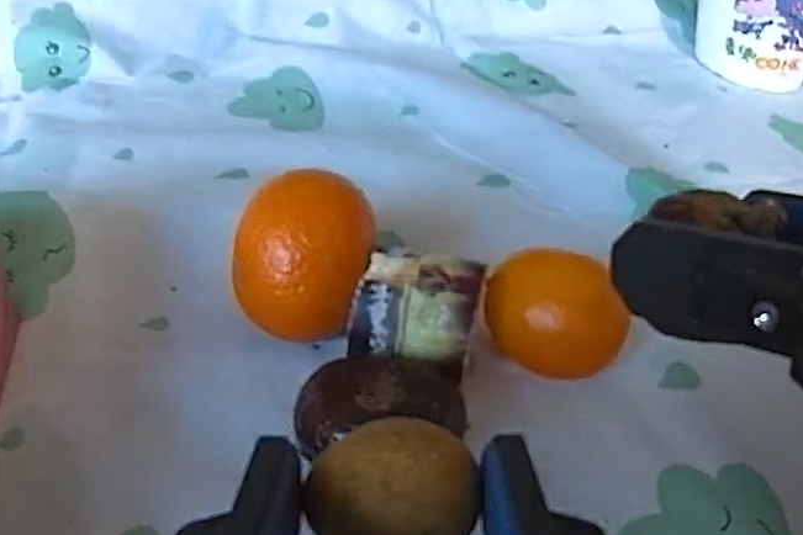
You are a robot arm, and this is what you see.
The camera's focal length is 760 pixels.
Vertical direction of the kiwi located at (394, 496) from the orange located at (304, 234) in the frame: down
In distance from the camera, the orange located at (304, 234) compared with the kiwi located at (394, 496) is farther.
